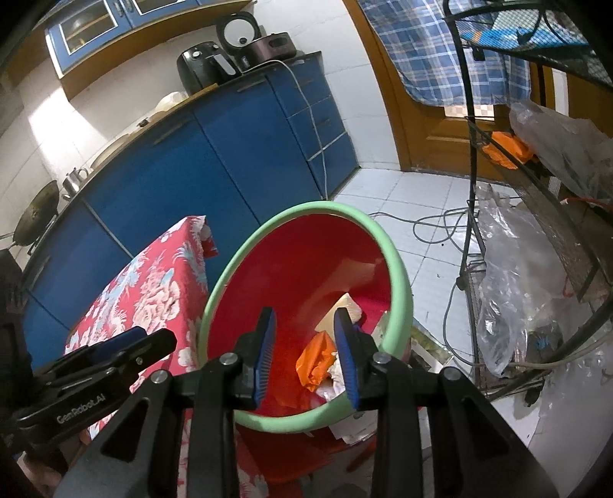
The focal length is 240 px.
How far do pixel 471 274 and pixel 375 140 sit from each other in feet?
3.049

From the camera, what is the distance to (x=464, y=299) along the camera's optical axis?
0.625 m

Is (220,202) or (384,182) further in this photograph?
(384,182)

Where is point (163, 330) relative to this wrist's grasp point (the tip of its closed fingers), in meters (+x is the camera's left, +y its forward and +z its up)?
(0.102, 0.011, -0.018)

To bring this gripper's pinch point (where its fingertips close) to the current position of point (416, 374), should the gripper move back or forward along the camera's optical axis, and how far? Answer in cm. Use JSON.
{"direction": "back", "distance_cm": 5.7}

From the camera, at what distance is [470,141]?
1.152 ft

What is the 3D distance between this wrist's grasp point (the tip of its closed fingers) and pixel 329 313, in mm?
302

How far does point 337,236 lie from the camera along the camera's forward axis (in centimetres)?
28.9

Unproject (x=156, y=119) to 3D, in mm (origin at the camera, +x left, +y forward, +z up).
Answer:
(477, 555, 435)

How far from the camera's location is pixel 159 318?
24.4 centimetres

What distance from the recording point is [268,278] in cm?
34.7

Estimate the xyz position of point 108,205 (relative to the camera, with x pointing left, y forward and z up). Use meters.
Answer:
(0.609, 0.533, 0.150)

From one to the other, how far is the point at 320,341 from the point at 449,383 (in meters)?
0.310

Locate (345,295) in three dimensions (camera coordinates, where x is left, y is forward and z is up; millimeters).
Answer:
(-73, 414, -73)

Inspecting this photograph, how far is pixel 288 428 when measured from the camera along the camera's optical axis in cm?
14.1

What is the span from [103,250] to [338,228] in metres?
0.736

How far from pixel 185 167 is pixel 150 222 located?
0.221m

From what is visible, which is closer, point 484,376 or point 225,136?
point 484,376

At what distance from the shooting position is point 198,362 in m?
0.202

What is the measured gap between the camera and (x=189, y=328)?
222mm

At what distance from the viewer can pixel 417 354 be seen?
0.344m

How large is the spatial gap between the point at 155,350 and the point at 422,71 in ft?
3.938

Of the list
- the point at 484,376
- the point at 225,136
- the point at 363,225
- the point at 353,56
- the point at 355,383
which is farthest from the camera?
the point at 353,56

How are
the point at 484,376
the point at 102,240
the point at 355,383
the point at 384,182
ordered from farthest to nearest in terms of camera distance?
the point at 384,182 > the point at 102,240 > the point at 484,376 > the point at 355,383

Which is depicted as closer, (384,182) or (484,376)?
(484,376)

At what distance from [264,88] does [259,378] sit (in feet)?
3.441

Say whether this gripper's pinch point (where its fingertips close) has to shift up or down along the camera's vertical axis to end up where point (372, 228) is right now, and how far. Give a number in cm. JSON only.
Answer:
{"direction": "up", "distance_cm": 6.0}
